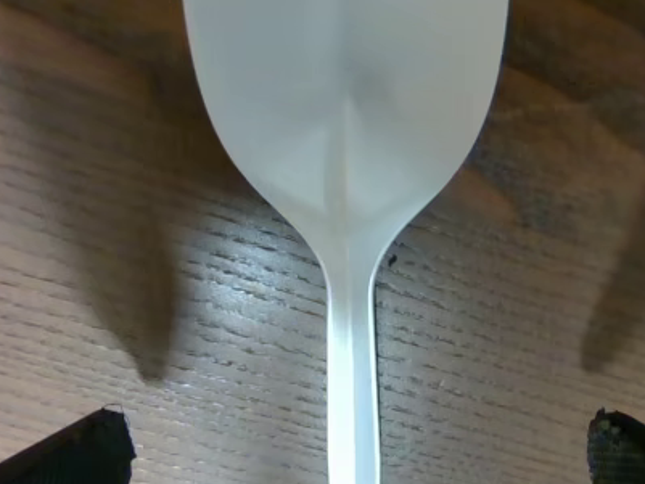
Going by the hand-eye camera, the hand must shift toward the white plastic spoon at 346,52 up.
